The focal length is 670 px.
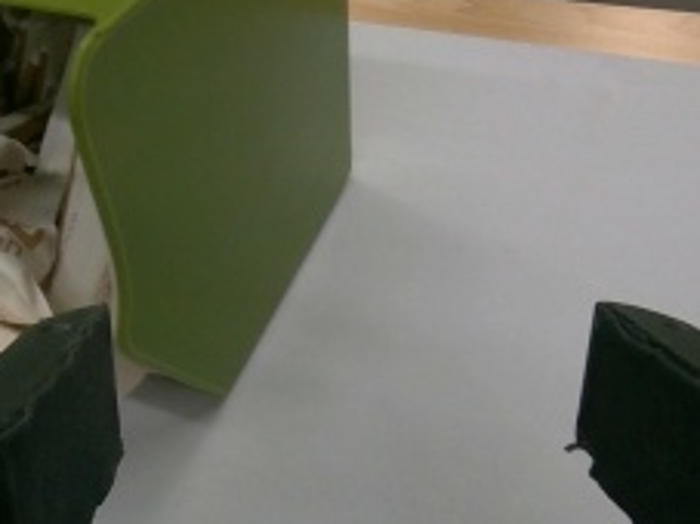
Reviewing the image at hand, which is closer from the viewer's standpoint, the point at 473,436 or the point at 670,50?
the point at 473,436

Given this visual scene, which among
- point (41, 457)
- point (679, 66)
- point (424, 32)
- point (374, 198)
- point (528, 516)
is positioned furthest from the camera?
point (424, 32)

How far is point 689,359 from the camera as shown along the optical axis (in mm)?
80

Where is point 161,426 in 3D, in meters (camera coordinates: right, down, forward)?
(-0.060, 0.052, 0.205)

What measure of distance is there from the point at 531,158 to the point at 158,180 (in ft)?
0.621

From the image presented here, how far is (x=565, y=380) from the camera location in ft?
0.706

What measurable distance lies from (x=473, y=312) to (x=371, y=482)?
0.072 m

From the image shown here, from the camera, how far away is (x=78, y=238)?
0.177m

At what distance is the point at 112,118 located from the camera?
12.4 cm

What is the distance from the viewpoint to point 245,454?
19.9 centimetres

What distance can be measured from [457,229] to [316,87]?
7.9 cm

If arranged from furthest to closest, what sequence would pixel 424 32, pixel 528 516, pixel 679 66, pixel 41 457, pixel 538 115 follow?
pixel 424 32, pixel 679 66, pixel 538 115, pixel 528 516, pixel 41 457

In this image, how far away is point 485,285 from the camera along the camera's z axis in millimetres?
243

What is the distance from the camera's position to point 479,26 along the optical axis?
0.406 metres

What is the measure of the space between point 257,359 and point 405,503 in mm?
69

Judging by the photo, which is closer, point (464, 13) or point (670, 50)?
point (670, 50)

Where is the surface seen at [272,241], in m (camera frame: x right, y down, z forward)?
(-0.025, -0.006, 0.216)

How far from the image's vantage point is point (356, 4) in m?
0.428

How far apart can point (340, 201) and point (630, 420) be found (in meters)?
0.198

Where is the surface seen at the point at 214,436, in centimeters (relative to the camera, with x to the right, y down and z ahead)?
(-4.2, 5.4, 20.3)

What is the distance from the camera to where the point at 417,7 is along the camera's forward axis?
425 millimetres

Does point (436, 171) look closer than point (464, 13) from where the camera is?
Yes

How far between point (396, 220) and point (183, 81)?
13.6cm
